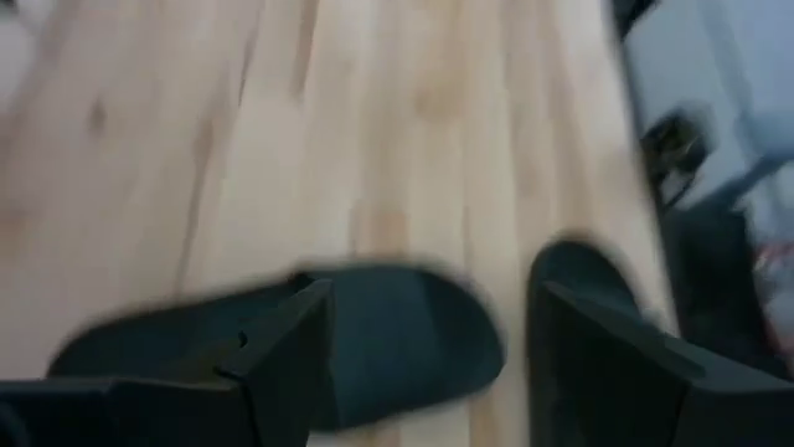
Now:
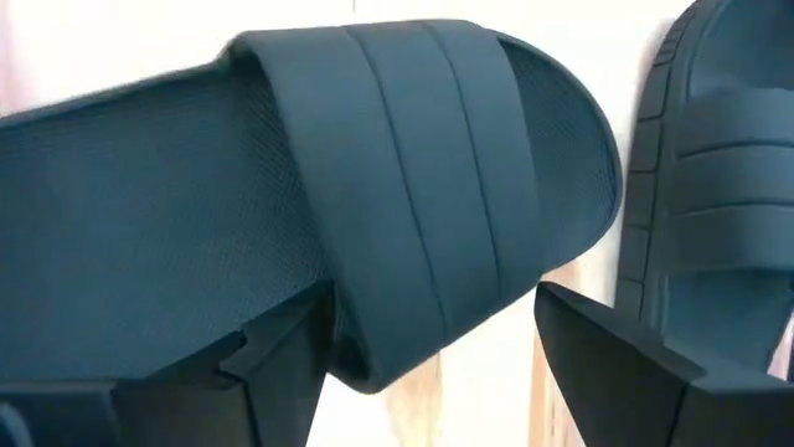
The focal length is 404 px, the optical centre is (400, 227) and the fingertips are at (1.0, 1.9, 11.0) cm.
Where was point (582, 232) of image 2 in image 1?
[480, 378]
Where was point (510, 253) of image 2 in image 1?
[416, 374]
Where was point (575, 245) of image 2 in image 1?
[475, 384]
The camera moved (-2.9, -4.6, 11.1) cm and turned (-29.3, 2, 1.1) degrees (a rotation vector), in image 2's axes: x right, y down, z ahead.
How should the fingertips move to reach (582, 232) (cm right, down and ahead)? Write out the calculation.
Match in image 1: (480, 378)
Lens distortion: small
Corrected for the turn = (480, 378) rotated by (29.3, -2, -1.1) degrees = (462, 163)
Disparity in x = 462 - 582 = -120 px
Pixels from centre = 462 - 400 = 62 px
Depth = (focal length * move right - pixels from centre * move ahead) / disparity = (404 * (-2.9) - 62 * 11.1) / (-120) = (-1171.6 - 688.2) / (-120) = -1859.8 / (-120) = 15.5 cm
Right of the camera = (x - centre x) * depth / focal length = (582 - 400) * 15.5 / 404 = 7.0 cm
Down from the camera = (y - centre y) * depth / focal length = (232 - 227) * 15.5 / 404 = 0.2 cm
From the fingertips = (right, down, depth) - fingertips = (7.0, 0.2, 15.5) - (1.0, 1.9, 11.0) = (6.0, -1.7, 4.5) cm
Between the fingers? no
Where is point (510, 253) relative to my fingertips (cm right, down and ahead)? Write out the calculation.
Match in image 1: (416, 374)
Lens distortion: small
Corrected for the turn = (416, 374) rotated by (29.3, -2, -1.1) degrees = (402, 161)
Disparity in x = 402 - 510 = -108 px
Pixels from centre = 402 - 400 = 2 px
Depth = (focal length * move right - pixels from centre * move ahead) / disparity = (404 * (-2.9) - 2 * 11.1) / (-108) = (-1171.6 - 22.2) / (-108) = -1193.8 / (-108) = 11.1 cm
Right of the camera = (x - centre x) * depth / focal length = (510 - 400) * 11.1 / 404 = 3.0 cm
Down from the camera = (y - centre y) * depth / focal length = (253 - 227) * 11.1 / 404 = 0.7 cm
From the fingertips = (right, down, depth) - fingertips = (3.0, 0.7, 11.1) - (1.0, 1.9, 11.0) = (2.0, -1.2, 0.1) cm
Between the fingers? maybe
